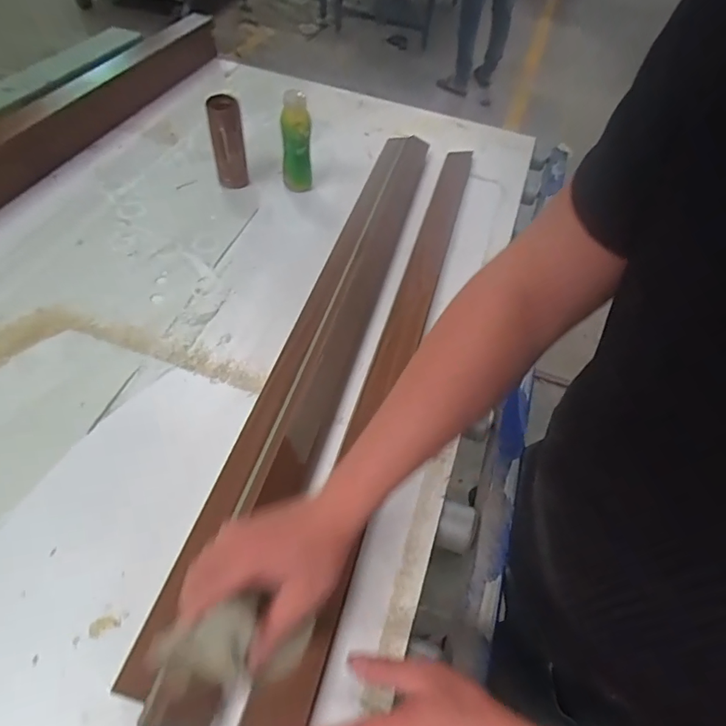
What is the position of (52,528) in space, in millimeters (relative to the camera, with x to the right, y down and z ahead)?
(-348, 186, 513)

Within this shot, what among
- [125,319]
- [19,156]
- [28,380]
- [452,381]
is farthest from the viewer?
[19,156]

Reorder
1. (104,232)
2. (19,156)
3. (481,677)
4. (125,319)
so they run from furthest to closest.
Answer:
(19,156), (104,232), (125,319), (481,677)

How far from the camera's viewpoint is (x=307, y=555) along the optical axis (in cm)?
35.3

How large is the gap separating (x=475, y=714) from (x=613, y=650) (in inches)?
5.86

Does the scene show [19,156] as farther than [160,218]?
Yes

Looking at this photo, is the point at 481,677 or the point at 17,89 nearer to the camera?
the point at 481,677

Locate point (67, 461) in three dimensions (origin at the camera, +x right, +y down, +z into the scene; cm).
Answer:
(-36.2, 12.1, 56.1)

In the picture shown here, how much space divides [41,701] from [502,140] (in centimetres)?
123.5

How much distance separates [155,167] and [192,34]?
1.846 feet

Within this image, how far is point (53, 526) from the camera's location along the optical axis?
515mm

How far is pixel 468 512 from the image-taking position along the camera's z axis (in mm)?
582

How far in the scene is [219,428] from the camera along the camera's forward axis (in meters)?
0.62

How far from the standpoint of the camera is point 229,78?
1.19m

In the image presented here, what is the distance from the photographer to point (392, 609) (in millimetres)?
494

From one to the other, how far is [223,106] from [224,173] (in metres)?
0.12

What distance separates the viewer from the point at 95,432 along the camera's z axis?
1.931ft

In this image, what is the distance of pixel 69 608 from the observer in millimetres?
472

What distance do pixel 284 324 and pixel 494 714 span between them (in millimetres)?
542

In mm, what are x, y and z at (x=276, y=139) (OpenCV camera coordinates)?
(-230, -593, 1214)

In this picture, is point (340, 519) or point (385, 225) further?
point (385, 225)

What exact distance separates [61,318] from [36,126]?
0.60 m

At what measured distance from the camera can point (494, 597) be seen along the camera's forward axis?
52.7 cm
